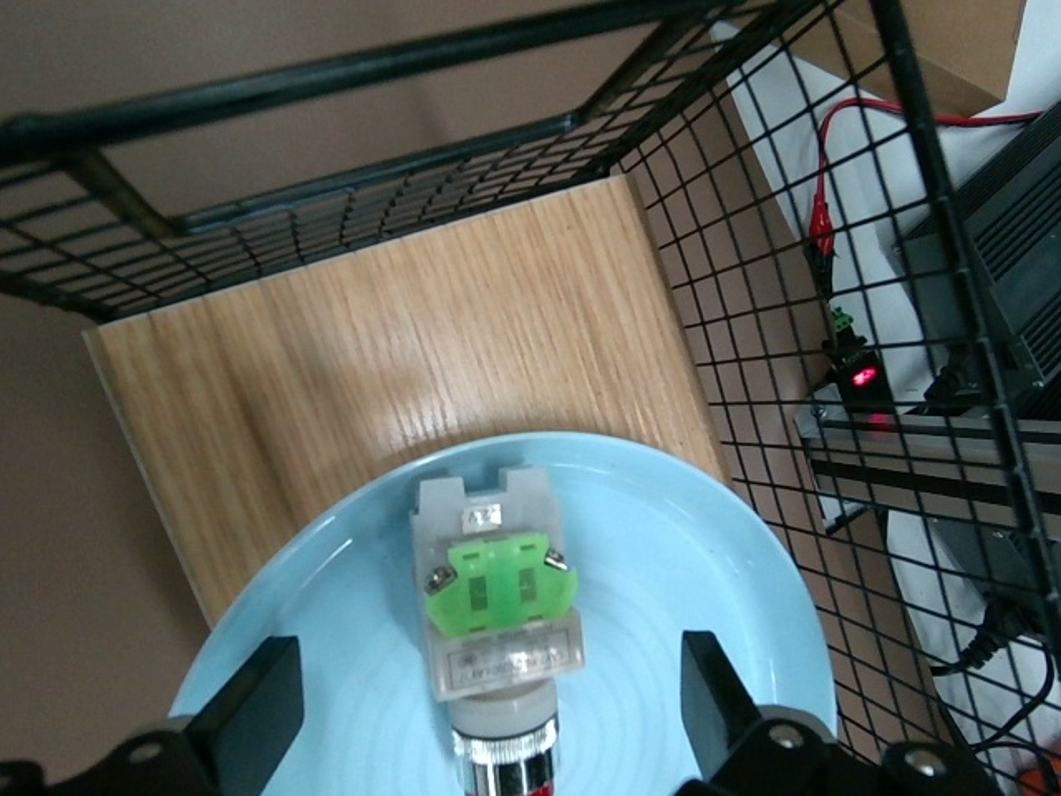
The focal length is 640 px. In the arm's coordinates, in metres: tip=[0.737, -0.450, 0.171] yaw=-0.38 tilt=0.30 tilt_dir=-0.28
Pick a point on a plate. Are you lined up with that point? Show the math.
Plate: at (672, 554)
Spot straight below the gripper: (495, 647)
Offset right in the picture ≈ 0.057 m
Offset up in the picture ≈ 0.015 m
Picture right, in the arm's axes = (cos(yaw), sin(yaw)) = (cos(-0.38), sin(-0.38)) = (0.929, -0.371)
Picture up, in the arm's axes = (-sin(yaw), cos(yaw)) = (0.371, 0.929)
Move = offset right * picture right + offset up * picture up = 0.057 * (0.929, -0.371) + 0.015 * (0.371, 0.929) = (0.059, -0.007) m
New position = tip + move = (0.737, -0.450) + (0.059, -0.007) = (0.796, -0.457) m
Length of the move = sqrt(0.059^2 + (-0.007)^2) = 0.059 m
Lined up (within 0.02 m)? 0.059 >= 0.02, so no
